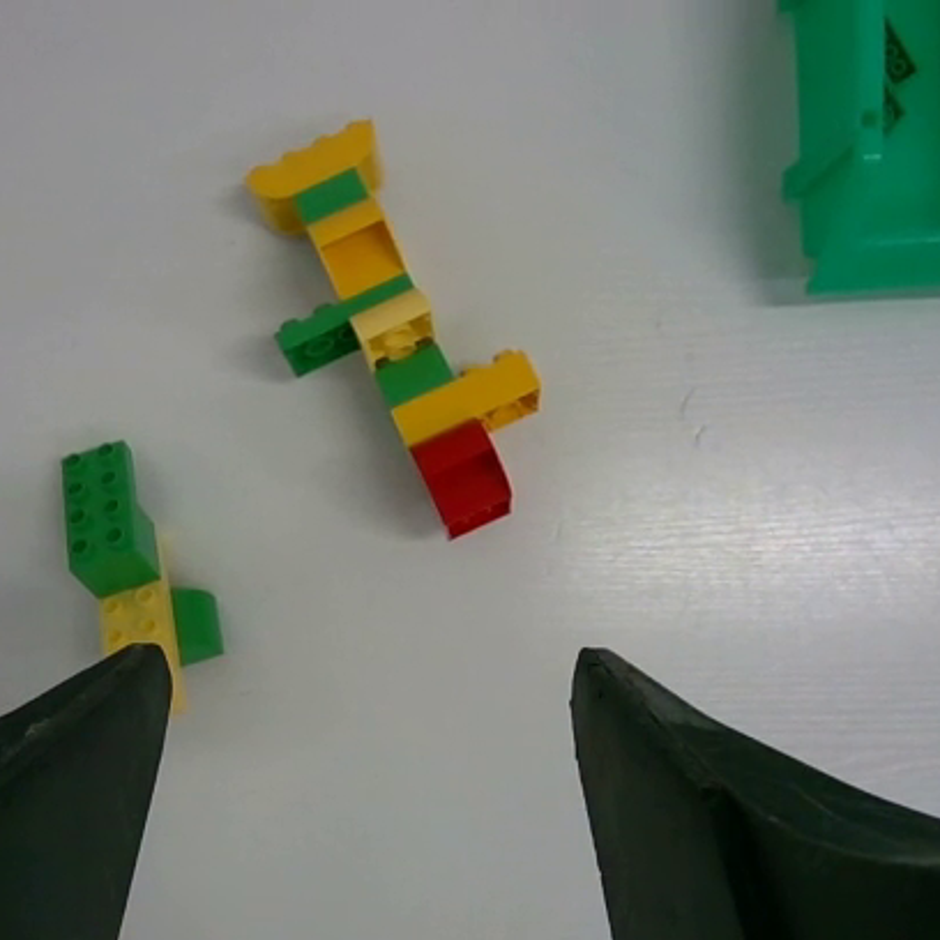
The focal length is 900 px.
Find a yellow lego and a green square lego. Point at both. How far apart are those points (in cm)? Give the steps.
Yellow lego: at (339, 150), depth ~ 40.0 cm
Green square lego: at (109, 531), depth ~ 39.1 cm
Offset in the image plane ~ 19.7 cm
Depth offset = 40.0 - 39.1 = 0.9 cm
Total distance = sqrt(offset in the image plane**2 + depth offset**2) = sqrt(19.7**2 + 0.9**2) = 19.7 cm
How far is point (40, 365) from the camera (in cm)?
43.9
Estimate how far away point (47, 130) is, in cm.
43.8
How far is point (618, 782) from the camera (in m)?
0.118
